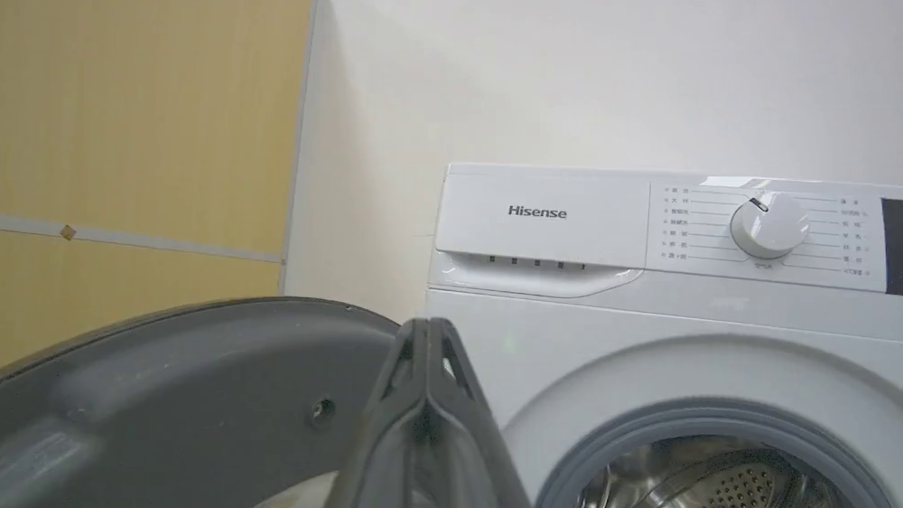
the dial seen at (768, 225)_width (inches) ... 2.5
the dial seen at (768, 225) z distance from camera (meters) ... 0.373
